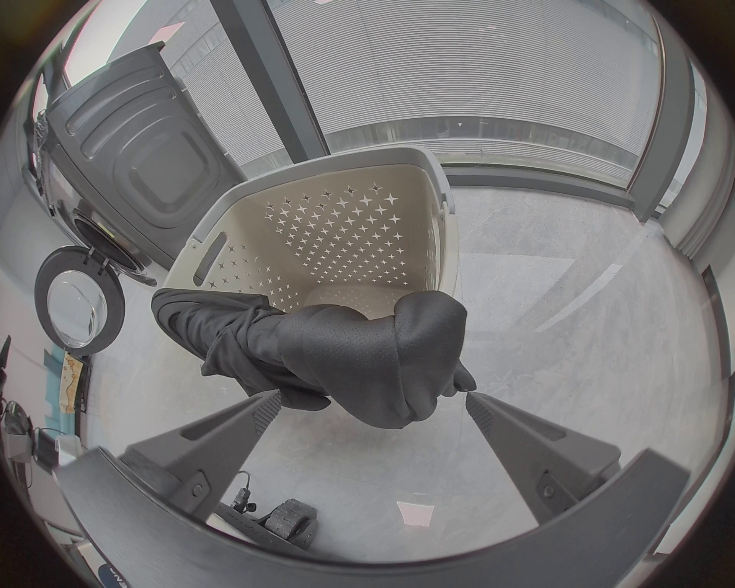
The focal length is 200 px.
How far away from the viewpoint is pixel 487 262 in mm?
499

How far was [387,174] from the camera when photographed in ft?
0.815

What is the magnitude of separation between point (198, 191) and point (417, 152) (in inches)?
22.08

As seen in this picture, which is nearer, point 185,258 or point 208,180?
point 185,258

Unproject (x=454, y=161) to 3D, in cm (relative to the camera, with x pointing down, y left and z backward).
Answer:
(-51.5, -33.6, -65.1)

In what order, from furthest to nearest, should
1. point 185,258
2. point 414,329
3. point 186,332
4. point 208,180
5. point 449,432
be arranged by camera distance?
1. point 208,180
2. point 449,432
3. point 185,258
4. point 186,332
5. point 414,329

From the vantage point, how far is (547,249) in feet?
1.532

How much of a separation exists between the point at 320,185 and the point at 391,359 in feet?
0.955

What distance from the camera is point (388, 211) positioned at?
1.001 feet

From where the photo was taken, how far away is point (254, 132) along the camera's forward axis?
1.991 feet

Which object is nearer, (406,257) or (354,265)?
(406,257)

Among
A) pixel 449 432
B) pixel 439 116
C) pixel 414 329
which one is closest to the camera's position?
pixel 414 329

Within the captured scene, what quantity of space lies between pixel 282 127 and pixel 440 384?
76.5cm

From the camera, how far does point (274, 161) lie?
0.742 meters

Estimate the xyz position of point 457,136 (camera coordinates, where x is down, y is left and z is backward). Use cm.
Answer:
(-56.8, -32.5, -56.8)

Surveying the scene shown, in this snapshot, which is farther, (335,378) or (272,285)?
(272,285)

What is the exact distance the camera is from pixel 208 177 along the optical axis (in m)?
0.418

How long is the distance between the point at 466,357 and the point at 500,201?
57.5 cm

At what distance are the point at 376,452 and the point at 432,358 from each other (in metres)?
0.386

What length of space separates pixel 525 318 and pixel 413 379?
1.515 ft

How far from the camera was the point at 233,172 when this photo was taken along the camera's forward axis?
1.629 ft

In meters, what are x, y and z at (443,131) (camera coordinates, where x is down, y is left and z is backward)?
(-0.579, -0.269, -0.565)

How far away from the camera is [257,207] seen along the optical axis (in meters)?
0.332
